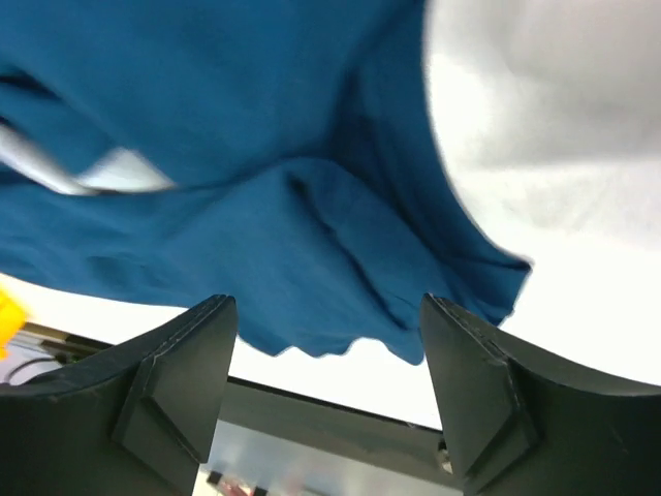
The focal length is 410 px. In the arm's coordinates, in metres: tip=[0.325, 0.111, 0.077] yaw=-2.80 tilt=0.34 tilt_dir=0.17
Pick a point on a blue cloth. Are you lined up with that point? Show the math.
Blue cloth: at (313, 211)
Going straight down, the gripper lands at: (360, 207)
Error right in the image ≈ -0.020 m
Error up in the image ≈ -0.003 m
Image right, in the arm's axes = (cos(yaw), sin(yaw)) = (cos(-2.80), sin(-2.80)) = (-0.942, -0.335)
Image up, in the arm's axes = (-sin(yaw), cos(yaw)) = (0.335, -0.942)
Move = error right × image right + error up × image up = -0.020 × (-0.942, -0.335) + (-0.003) × (0.335, -0.942) = (0.018, 0.010) m
New position = tip + move = (0.325, 0.111) + (0.018, 0.010) = (0.343, 0.121) m
Distance to move = √(0.018² + 0.010²) = 0.021 m
Lined up (within 0.02 m)? 0.021 ≥ 0.02, so no
